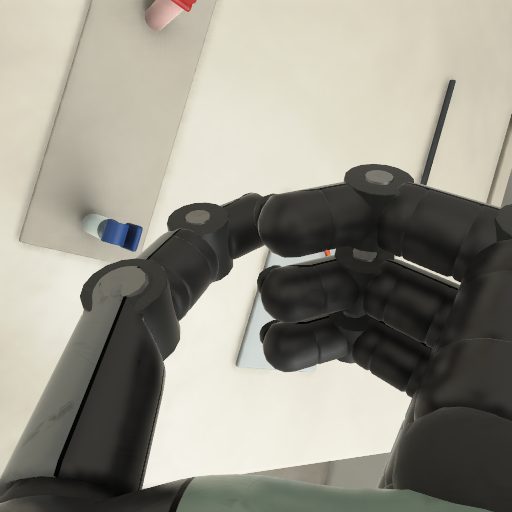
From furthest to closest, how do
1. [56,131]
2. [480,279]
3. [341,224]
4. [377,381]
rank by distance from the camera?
1. [377,381]
2. [56,131]
3. [341,224]
4. [480,279]

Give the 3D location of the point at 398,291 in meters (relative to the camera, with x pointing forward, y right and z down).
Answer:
(0.093, 0.036, 0.009)

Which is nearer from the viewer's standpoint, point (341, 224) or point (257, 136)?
point (341, 224)

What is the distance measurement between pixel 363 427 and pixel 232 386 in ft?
1.01

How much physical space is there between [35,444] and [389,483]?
0.199 feet

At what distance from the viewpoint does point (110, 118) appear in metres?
0.32

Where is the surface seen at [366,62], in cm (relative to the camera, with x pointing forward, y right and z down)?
(49.9, 14.8, -25.9)

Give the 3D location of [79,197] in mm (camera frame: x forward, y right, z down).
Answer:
(319, -151, -50)

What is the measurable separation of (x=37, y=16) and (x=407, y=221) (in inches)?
13.30

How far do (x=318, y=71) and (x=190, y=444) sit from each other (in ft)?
1.54

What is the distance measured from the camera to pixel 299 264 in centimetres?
10.2

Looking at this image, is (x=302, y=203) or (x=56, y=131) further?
(x=56, y=131)

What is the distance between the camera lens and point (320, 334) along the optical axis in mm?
112

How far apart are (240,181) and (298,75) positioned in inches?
5.81

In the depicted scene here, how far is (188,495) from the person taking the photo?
1.45 inches

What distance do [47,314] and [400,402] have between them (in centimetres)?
62.1

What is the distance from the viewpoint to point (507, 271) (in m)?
0.06

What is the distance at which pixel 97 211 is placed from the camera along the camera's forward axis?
0.33m

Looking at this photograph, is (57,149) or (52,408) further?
(57,149)

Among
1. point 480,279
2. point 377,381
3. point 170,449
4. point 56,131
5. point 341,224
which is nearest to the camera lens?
point 480,279

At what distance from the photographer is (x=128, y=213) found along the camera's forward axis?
345mm

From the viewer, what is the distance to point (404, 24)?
53.1 cm

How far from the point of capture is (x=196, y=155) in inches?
14.96
